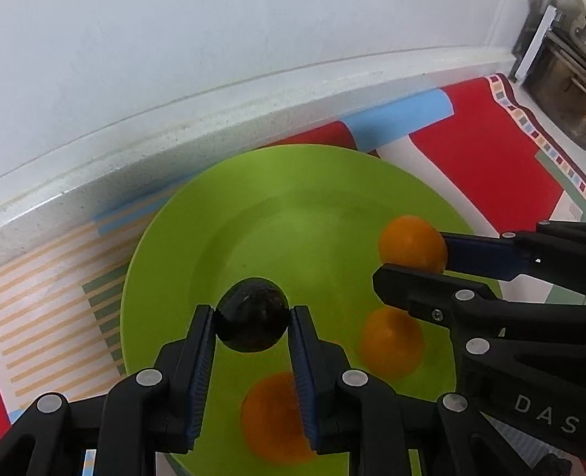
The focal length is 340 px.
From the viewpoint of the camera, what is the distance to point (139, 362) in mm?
132

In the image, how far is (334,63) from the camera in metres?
0.223

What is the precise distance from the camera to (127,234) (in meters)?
0.173

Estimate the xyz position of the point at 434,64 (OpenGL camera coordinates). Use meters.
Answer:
(0.150, 0.174, -0.288)

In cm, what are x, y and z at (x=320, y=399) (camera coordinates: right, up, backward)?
(0.8, -4.0, -7.6)

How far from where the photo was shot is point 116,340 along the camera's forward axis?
0.151 m

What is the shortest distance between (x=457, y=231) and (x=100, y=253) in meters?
0.221

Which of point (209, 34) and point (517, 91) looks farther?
point (517, 91)

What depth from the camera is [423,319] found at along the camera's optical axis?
0.117 metres

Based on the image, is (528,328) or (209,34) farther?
(209,34)

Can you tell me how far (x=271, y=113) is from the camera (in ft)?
0.673

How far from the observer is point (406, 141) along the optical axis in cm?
27.3

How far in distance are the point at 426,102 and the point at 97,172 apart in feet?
0.962

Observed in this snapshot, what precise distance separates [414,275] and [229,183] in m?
0.120

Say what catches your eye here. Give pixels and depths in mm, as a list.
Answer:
- dark round fruit (253, 316): 107 mm

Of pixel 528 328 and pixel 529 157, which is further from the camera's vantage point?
pixel 529 157

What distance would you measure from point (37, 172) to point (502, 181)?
0.365 meters

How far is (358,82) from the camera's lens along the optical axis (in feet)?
0.783
